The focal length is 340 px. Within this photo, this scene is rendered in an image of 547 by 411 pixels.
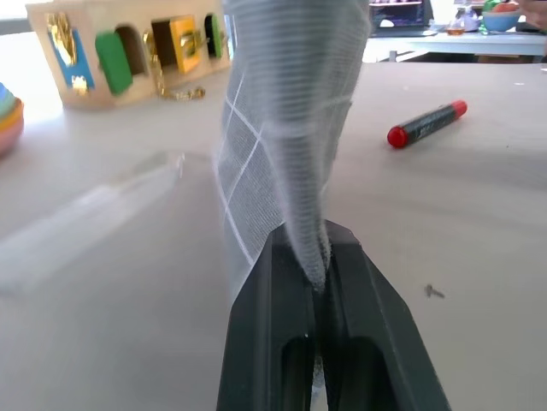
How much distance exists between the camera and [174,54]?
1.723 ft

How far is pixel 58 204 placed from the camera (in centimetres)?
24.5

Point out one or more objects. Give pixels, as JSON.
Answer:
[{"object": "fabric", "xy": [282, 128]}]

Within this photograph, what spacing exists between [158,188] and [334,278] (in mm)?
214

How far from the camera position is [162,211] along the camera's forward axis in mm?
224

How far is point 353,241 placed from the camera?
0.07 metres

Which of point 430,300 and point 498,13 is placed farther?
point 498,13

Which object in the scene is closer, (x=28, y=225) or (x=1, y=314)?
(x=1, y=314)

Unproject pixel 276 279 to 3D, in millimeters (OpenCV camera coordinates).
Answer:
(0, 13, 63)

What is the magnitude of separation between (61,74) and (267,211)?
53.4cm

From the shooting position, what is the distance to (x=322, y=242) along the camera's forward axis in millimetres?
69

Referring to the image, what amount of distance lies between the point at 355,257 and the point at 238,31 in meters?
0.06

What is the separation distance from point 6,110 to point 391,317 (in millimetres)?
407

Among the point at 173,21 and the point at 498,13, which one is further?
the point at 498,13

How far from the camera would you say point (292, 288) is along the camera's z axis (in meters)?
0.06

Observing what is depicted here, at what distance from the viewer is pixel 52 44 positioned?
0.47m

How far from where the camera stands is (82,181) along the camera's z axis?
0.28 m

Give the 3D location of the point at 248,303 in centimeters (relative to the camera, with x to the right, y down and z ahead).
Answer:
(-0.5, 1.8, 6.2)
